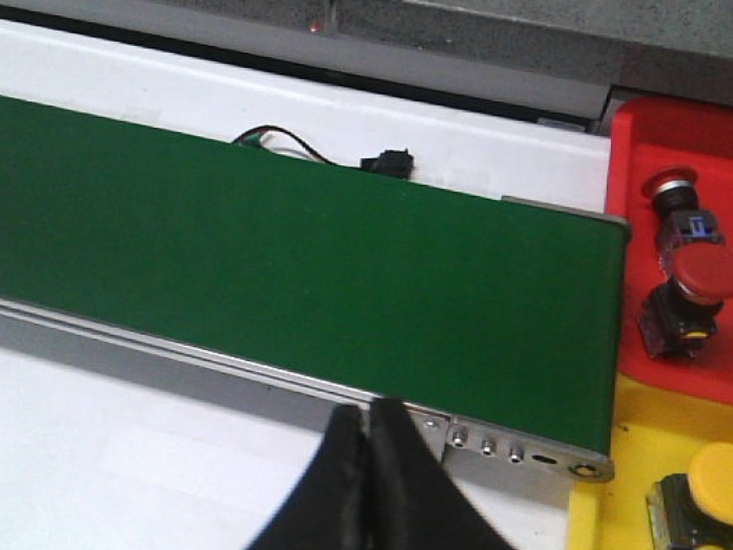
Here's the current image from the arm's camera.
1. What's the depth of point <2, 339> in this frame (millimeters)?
That's 449mm.
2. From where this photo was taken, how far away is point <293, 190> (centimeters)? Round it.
Close to 43cm.
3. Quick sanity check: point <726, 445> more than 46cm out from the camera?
No
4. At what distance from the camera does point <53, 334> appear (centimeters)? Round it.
45cm or so.
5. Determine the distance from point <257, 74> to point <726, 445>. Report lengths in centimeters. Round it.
Looks like 46cm.
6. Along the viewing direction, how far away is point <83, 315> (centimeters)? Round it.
Roughly 38cm.
